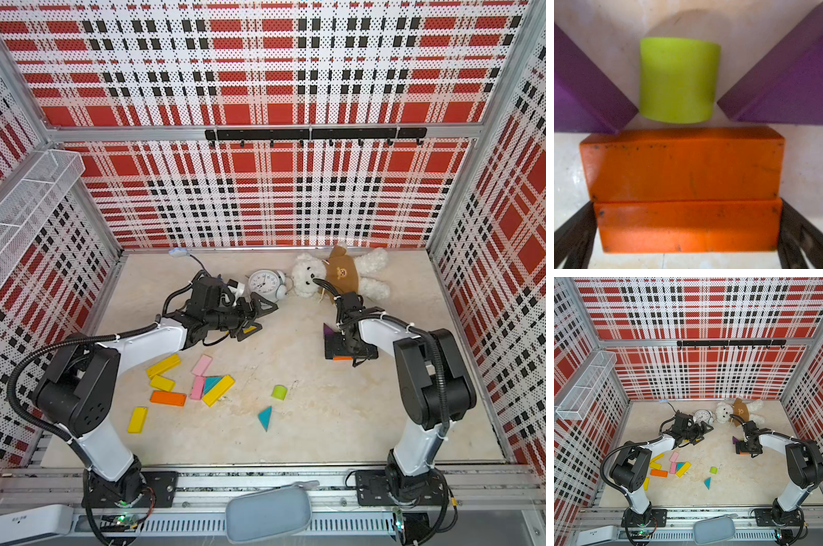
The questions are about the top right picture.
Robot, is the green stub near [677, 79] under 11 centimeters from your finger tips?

yes

